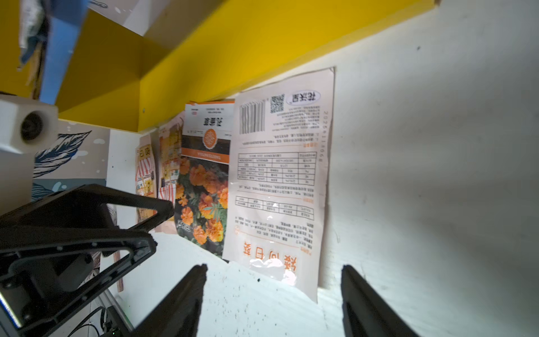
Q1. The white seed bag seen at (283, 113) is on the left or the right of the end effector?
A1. Right for the white seed bag seen at (283, 113).

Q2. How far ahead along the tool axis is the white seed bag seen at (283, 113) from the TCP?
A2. 11.4 cm.

